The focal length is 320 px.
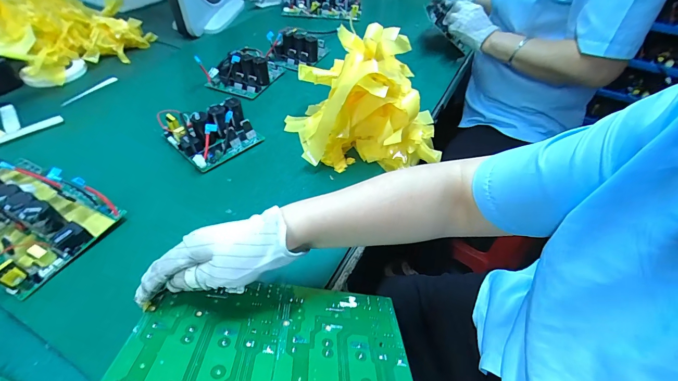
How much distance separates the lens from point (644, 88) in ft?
3.936

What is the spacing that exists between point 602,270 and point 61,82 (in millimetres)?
937

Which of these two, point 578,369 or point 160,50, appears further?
point 160,50

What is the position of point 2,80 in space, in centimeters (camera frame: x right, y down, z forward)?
(-70.6, -23.1, 67.4)

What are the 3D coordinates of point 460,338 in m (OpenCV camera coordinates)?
(0.182, 0.222, 0.481)

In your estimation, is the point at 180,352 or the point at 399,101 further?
the point at 399,101

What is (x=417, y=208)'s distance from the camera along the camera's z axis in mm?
337

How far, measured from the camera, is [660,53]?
1.110 m

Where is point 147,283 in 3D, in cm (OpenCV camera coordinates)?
(-16.7, 8.2, 28.1)

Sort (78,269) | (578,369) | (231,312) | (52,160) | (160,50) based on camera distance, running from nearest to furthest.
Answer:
(578,369)
(231,312)
(78,269)
(52,160)
(160,50)

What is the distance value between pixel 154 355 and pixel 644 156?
14.42 inches

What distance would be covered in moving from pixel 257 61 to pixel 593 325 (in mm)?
667

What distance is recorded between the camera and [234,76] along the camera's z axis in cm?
70.0

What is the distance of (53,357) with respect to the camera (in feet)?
1.058

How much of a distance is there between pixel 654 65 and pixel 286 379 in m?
1.564

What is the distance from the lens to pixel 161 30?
89.5 cm

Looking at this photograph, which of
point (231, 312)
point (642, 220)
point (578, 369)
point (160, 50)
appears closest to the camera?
point (642, 220)

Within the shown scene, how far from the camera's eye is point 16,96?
658mm

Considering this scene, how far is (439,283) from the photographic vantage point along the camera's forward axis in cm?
55.5

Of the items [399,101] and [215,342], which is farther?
[399,101]

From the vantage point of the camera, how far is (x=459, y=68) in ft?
2.577

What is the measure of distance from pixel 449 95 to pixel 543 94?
23.7 centimetres

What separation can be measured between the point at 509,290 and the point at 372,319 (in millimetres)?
225
